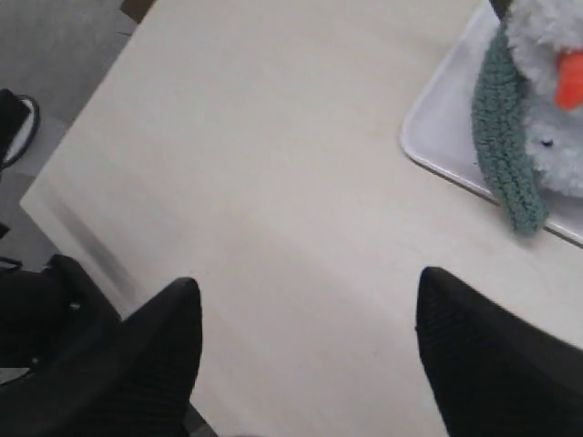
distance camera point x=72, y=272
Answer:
That's 518 mm.
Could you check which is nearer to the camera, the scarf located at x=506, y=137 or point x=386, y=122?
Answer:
It's the scarf located at x=506, y=137.
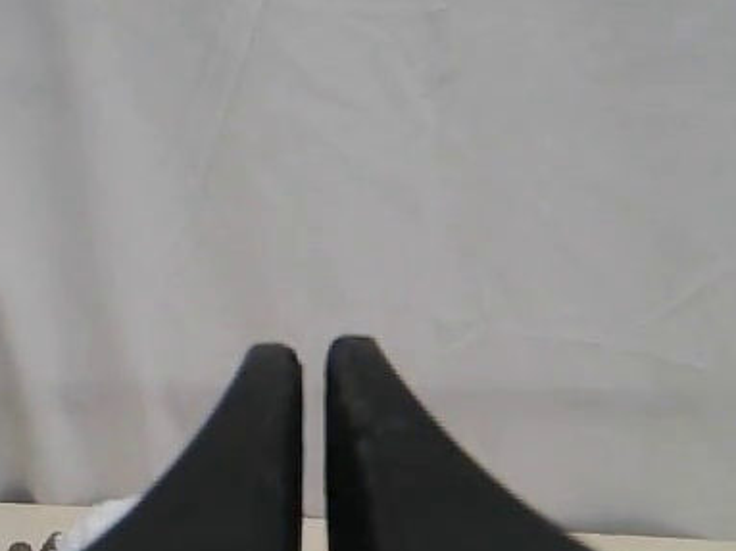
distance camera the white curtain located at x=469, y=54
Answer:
That's 743 mm.
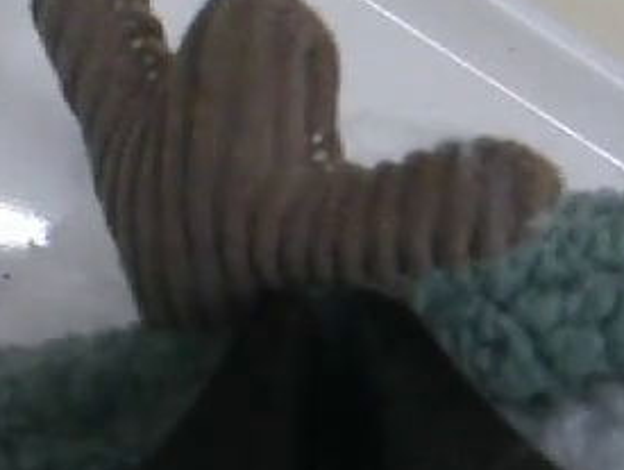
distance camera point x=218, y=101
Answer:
That's 128 mm.
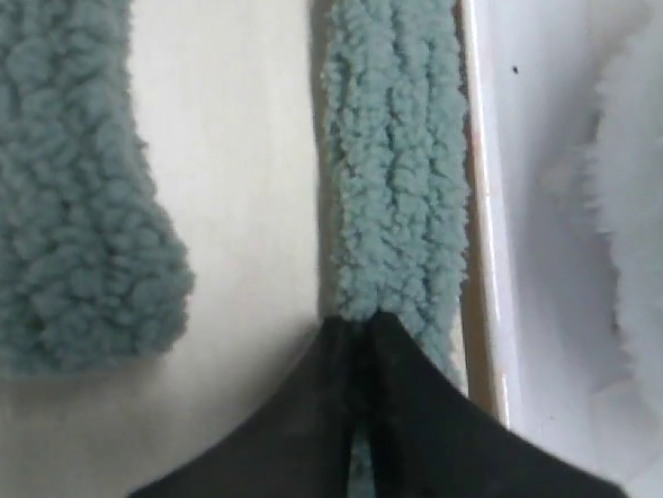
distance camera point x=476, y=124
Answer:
That's 140 mm.
